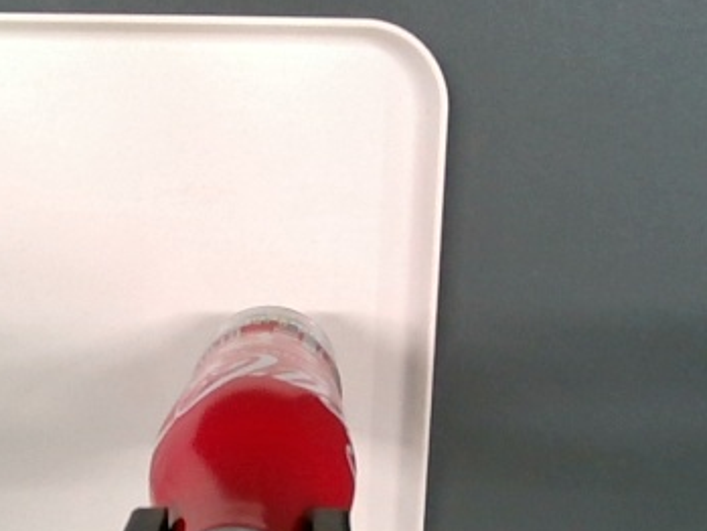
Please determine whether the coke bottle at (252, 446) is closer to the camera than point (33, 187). yes
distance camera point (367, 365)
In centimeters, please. 35.0
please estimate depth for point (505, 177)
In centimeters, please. 34.3
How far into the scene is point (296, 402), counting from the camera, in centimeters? 18.6
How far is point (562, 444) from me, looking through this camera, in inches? 14.4
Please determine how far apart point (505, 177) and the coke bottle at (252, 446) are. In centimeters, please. 21.1
